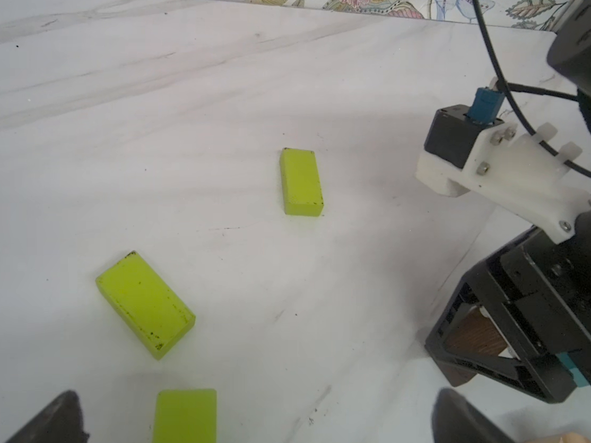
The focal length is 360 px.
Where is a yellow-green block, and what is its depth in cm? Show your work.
Pixel: (145, 302)
Endpoints: (115, 264), (178, 340)
Size in pixels = √((178 − 115)² + (340 − 264)²) = 99 px
Real size ≈ 6.2 cm
Distance = focal length × real size ÷ size in pixels = 360 × 6.2 ÷ 99 = 22.5 cm
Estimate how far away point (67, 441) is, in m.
0.087
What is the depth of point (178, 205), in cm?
28.5
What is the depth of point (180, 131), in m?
0.332
